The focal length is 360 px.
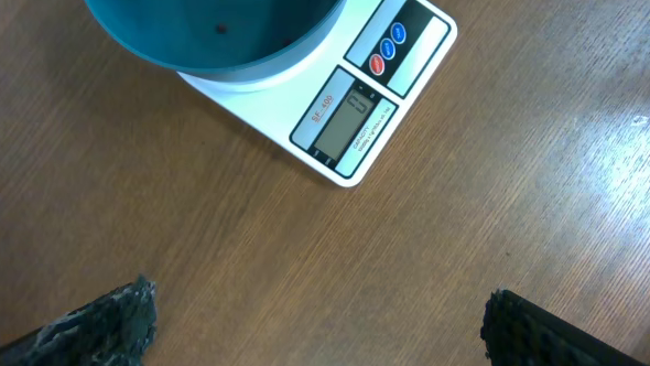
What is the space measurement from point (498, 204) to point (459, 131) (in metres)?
0.06

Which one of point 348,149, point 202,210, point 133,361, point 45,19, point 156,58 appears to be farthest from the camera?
point 45,19

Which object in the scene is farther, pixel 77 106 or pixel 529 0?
pixel 77 106

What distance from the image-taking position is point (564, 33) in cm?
27.7

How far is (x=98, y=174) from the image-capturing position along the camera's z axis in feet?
0.99

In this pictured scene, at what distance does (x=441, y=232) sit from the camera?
27.5 centimetres

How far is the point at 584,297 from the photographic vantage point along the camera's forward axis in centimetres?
26.3

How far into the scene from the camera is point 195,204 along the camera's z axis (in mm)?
292

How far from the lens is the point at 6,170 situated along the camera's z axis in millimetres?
308

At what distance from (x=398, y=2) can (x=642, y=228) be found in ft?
0.82

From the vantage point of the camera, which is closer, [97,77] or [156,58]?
[156,58]

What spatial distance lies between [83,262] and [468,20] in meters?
0.37

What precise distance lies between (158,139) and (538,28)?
0.32 meters

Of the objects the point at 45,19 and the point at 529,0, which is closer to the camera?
the point at 529,0

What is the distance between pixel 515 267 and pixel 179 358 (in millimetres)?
271

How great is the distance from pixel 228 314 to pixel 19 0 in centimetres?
33.6

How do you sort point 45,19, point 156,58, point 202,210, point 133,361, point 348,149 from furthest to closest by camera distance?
1. point 45,19
2. point 202,210
3. point 348,149
4. point 156,58
5. point 133,361

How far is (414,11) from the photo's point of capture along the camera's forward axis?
268 mm

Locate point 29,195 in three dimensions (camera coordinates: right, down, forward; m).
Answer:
(-0.254, 0.011, 0.305)

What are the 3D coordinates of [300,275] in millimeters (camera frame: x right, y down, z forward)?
(-19, 72, 281)

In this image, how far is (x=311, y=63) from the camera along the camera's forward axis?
0.27 metres

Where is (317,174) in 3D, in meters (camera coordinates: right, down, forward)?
(-0.006, -0.007, 0.285)

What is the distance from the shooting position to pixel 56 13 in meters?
0.32
